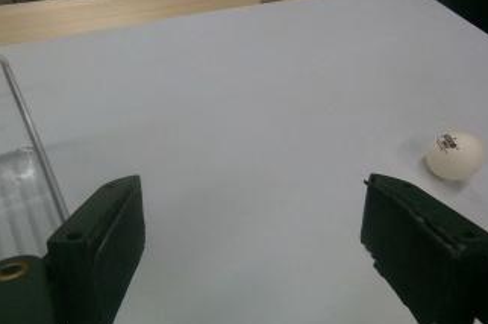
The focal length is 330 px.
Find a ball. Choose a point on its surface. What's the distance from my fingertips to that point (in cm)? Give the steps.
Where the fingertips would meet: pixel (249, 197), depth ≈ 11.4 cm
Ball: pixel (455, 155), depth ≈ 25.5 cm
Ahead = object depth − fingertip depth = 25.5 − 11.4 = 14.1 cm
Right of the fingertips ≈ 17.3 cm
Down from the fingertips ≈ -2.4 cm
Total distance = √(ahead² + right² + down²) = √(14.1² + 17.3² + (-2.4)²) = 22.4 cm
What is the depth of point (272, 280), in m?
0.20
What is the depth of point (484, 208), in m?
0.27
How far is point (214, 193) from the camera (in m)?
0.23
